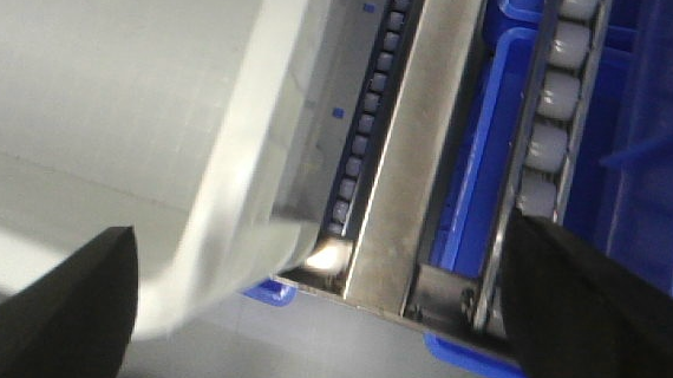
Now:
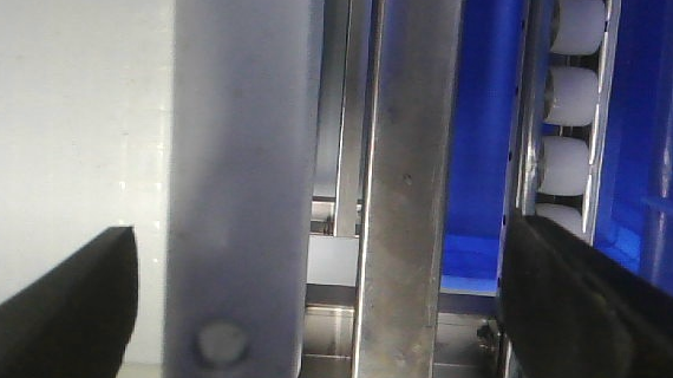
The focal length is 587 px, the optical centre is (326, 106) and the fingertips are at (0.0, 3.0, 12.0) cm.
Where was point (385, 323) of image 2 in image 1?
[385, 217]
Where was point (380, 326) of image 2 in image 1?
[381, 219]
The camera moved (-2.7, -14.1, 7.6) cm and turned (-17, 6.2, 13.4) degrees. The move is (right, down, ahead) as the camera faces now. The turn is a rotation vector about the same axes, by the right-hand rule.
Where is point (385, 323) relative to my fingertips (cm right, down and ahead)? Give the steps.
In image 1: (385, 217)
Lens distortion: small
Corrected for the turn = (385, 217) rotated by (17, -6.2, -13.4) degrees = (325, 33)
Disparity in y = 33 - 323 = -290 px
Pixels from centre = 33 - 106 = -73 px
Depth = (focal length * move down - pixels from centre * move ahead) / disparity = (587 * (-14.1) - (-73) * 7.6) / (-290) = (-8276.7 - (-554.8)) / (-290) = -7721.9 / (-290) = 26.6 cm
Right of the camera = (x - centre x) * depth / focal length = (385 - 326) * 26.6 / 587 = 2.7 cm
Down from the camera = (y - centre y) * depth / focal length = (323 - 106) * 26.6 / 587 = 9.8 cm
From the fingertips = (right, down, depth) - fingertips = (2.7, 9.8, 26.6) - (0.0, 3.0, 12.0) = (2.7, 6.8, 14.6) cm
Would the fingertips close on that exact spot? no
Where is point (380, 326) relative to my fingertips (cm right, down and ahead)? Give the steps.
In image 1: (381, 219)
Lens distortion: small
Corrected for the turn = (381, 219) rotated by (17, -6.2, -13.4) degrees = (321, 36)
Disparity in y = 36 - 326 = -290 px
Pixels from centre = 36 - 106 = -70 px
Depth = (focal length * move down - pixels from centre * move ahead) / disparity = (587 * (-14.1) - (-70) * 7.6) / (-290) = (-8276.7 - (-532)) / (-290) = -7744.7 / (-290) = 26.7 cm
Right of the camera = (x - centre x) * depth / focal length = (380 - 326) * 26.7 / 587 = 2.5 cm
Down from the camera = (y - centre y) * depth / focal length = (326 - 106) * 26.7 / 587 = 10.0 cm
From the fingertips = (right, down, depth) - fingertips = (2.5, 10.0, 26.7) - (0.0, 3.0, 12.0) = (2.5, 7.0, 14.7) cm
Would the fingertips close on that exact spot? no
